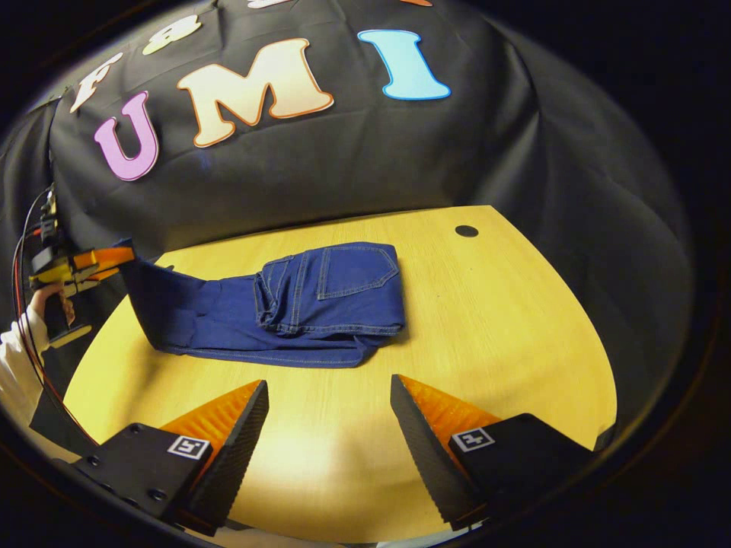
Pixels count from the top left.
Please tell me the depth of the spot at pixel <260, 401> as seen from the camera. 11.5 centimetres.
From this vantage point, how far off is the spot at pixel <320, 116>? 44.5 centimetres.
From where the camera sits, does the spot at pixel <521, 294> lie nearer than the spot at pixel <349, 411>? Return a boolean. False
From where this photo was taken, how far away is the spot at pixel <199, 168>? 46.6 centimetres.
